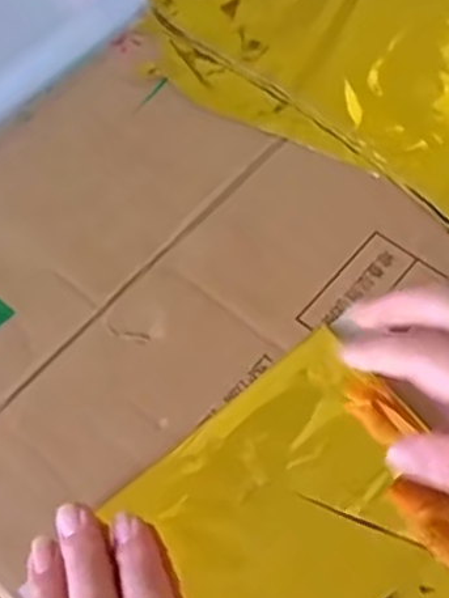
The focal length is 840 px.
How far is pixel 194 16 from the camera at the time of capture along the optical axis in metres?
0.511

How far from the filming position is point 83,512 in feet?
1.120

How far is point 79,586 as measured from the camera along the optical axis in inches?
12.79

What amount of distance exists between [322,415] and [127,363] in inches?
3.81

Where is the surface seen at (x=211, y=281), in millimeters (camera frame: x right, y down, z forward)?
(-6, -8, 411)

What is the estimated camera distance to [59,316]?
414 mm

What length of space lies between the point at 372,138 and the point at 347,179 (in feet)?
0.100

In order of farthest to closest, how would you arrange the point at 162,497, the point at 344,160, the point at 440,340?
1. the point at 344,160
2. the point at 162,497
3. the point at 440,340

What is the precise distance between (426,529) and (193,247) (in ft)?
0.577

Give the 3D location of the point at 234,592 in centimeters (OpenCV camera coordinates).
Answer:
(0.4, 11.6, 33.2)

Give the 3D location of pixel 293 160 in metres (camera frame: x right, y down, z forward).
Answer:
(0.037, -0.074, 0.442)

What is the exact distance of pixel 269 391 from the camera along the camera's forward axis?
0.374m

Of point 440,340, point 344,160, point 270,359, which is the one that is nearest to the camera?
point 440,340

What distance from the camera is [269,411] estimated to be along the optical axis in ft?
1.207

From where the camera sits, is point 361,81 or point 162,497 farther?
point 361,81

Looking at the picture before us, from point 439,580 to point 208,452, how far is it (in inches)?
4.28

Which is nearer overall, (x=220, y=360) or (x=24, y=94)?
(x=220, y=360)

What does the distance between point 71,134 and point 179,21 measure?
10.5 centimetres

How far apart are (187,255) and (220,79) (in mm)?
124

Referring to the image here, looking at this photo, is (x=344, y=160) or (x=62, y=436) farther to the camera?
(x=344, y=160)

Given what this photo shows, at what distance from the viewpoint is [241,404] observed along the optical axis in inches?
14.75

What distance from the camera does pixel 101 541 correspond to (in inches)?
13.24

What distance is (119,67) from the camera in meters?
0.500
